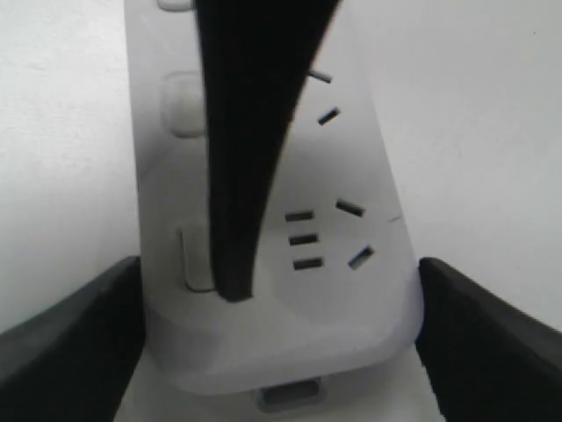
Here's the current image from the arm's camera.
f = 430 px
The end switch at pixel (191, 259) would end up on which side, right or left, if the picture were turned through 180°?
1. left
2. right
2. right

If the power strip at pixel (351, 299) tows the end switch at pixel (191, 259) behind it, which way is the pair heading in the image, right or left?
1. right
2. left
1. right

